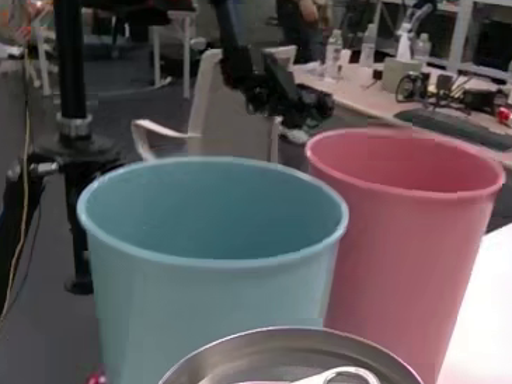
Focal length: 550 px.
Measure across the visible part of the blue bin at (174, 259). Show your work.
Physical span ≈ 14.1 cm
Edges: (98, 318), (330, 281)
Span in pixels = √((330 − 98)² + (318 − 281)²) = 235 px
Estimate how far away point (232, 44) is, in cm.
62.5
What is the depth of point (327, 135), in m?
0.493
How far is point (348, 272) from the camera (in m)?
0.436
